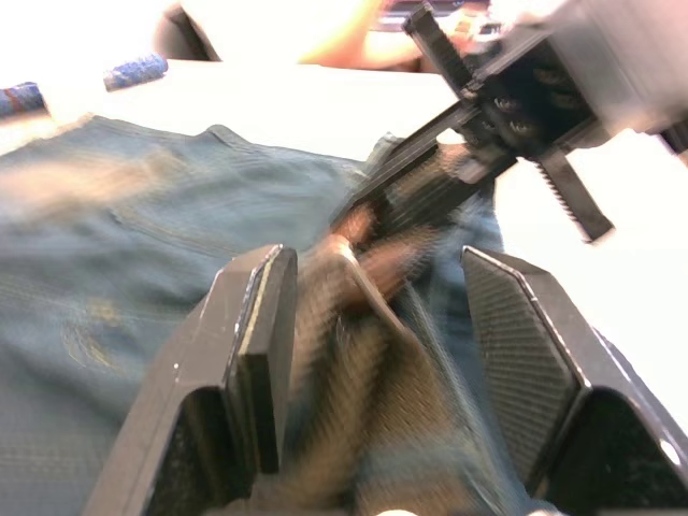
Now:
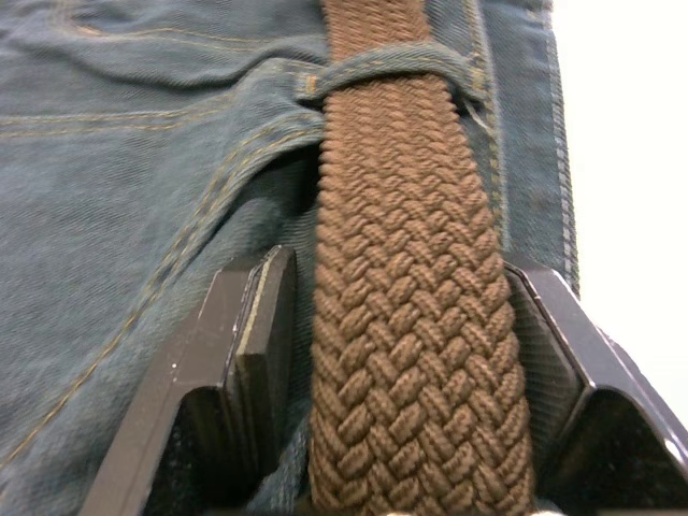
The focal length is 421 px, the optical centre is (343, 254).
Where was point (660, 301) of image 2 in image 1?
out of view
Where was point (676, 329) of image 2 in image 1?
out of view
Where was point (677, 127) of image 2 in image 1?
out of view
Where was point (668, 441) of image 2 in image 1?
on the gripper
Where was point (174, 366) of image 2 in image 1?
on the gripper
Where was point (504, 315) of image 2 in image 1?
moved
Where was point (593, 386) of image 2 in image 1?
on the gripper
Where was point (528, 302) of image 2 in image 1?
on the gripper
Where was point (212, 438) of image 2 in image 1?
on the gripper
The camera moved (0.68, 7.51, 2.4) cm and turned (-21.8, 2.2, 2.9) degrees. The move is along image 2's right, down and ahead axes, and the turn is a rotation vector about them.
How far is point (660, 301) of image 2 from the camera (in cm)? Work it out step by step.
In image 1: out of view, so can't triangulate
Depth by eye ≈ 10.0 cm
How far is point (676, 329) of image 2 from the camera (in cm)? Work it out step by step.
In image 1: out of view, so can't triangulate
Depth by eye ≈ 9.7 cm
